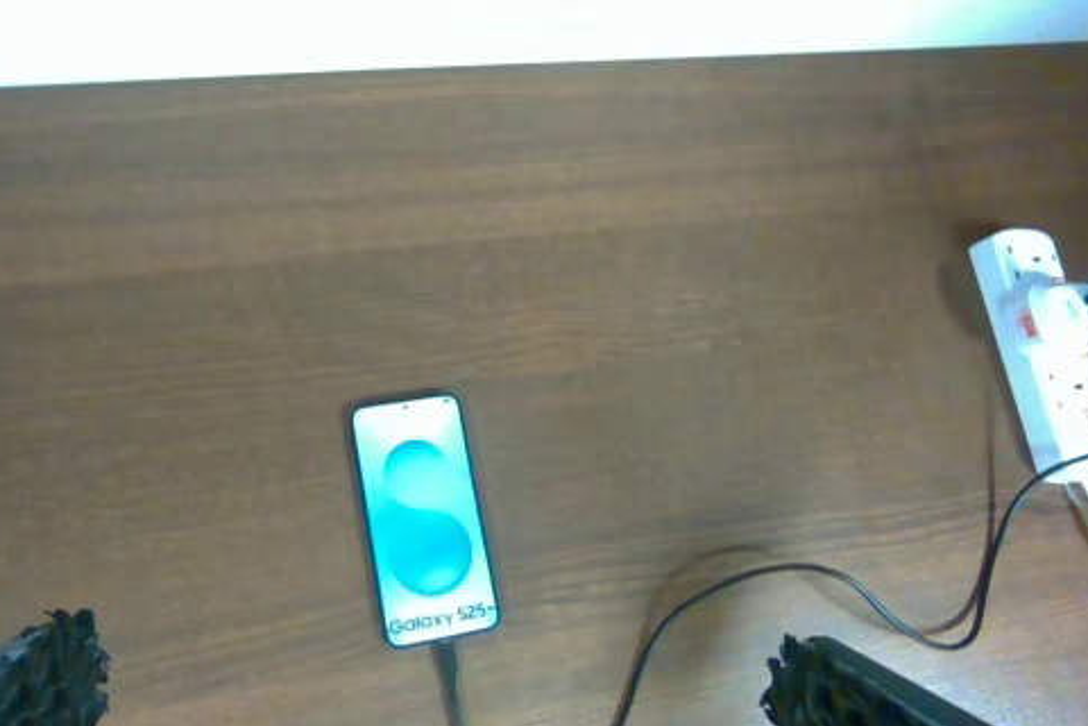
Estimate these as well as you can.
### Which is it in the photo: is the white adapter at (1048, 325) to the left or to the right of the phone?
Right.

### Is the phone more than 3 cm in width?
Yep.

